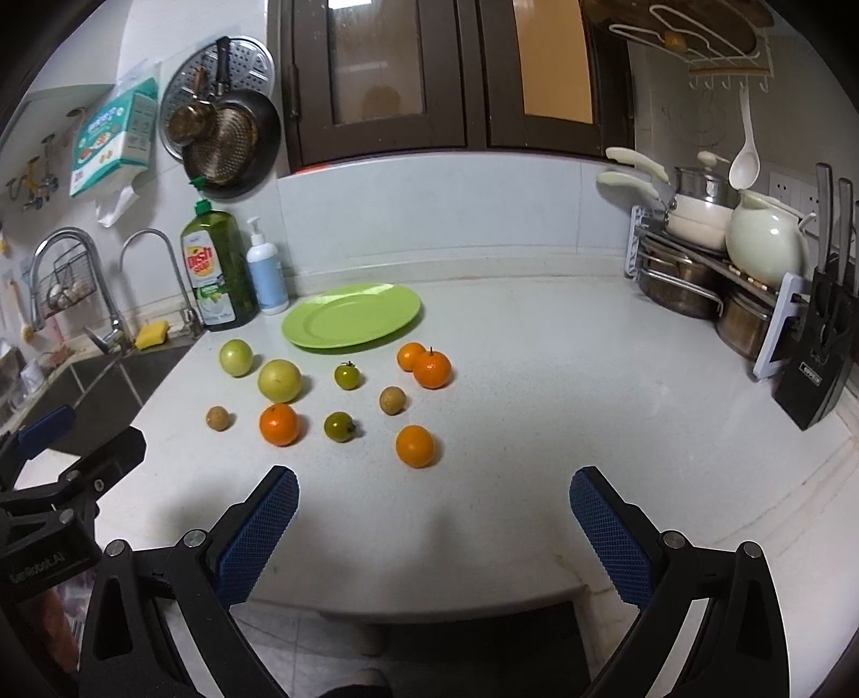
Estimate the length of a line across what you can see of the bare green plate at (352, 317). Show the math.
Actual size ≈ 22.2 cm
Edge pixels: (281, 330), (422, 303)
Size in the image = √((422 − 281)² + (330 − 303)²) = 144 px
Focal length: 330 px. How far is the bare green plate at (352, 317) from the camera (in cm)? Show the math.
Distance = focal length × actual size ÷ size in the image = 330 × 22.2 ÷ 144 = 50.9 cm
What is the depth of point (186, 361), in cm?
45.8
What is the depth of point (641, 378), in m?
0.35
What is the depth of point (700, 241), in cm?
40.5
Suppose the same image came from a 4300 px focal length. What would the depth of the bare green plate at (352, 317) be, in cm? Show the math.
Distance = focal length × actual size ÷ size in the image = 4300 × 22.2 ÷ 144 = 662.9 cm
